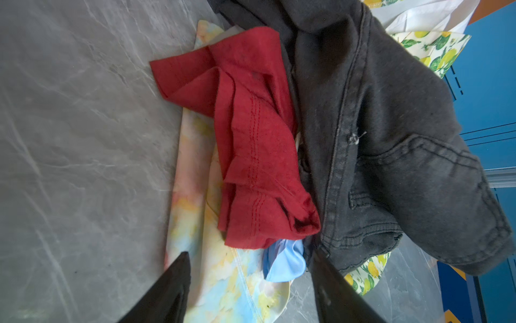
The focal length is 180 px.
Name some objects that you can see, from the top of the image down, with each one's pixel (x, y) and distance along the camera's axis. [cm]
- lemon print fabric: [437, 51], 24.7 cm
- red cloth: [239, 81], 16.2 cm
- dark gray denim garment: [384, 157], 13.7 cm
- light blue cloth: [284, 260], 18.6 cm
- lemon print fabric: [362, 280], 26.8 cm
- pastel tie-dye fabric: [228, 284], 14.7 cm

